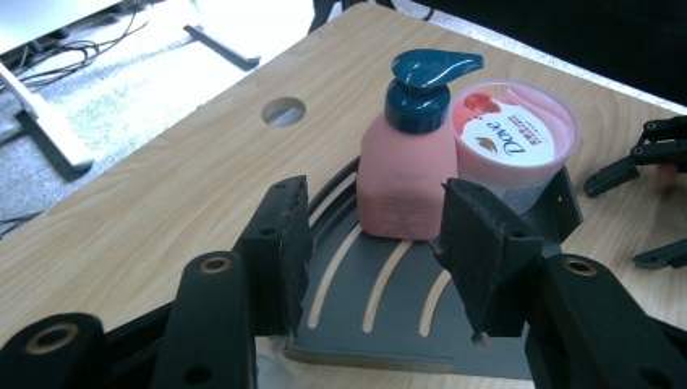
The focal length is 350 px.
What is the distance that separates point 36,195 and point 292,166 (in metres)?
1.224

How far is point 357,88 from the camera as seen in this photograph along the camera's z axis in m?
0.410

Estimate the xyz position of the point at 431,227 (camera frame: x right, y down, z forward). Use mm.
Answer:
(66, 25, 265)

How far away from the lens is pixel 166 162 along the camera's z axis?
14.14 inches

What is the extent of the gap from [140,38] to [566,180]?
6.275ft

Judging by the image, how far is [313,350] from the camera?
23.0 centimetres

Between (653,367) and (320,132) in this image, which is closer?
(653,367)

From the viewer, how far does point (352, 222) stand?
30.5 centimetres

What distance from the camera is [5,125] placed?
1326 mm

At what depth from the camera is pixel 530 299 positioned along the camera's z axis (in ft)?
0.248

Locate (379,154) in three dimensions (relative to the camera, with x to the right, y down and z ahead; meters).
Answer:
(0.023, -0.026, 0.225)

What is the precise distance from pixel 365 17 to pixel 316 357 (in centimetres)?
45.1

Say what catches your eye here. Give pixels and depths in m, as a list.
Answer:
- rack [381, 308]: 0.261 m

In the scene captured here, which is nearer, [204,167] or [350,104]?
[204,167]

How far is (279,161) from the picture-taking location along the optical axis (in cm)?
35.2

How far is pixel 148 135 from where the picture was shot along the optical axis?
4.105 ft

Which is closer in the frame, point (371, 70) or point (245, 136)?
point (245, 136)
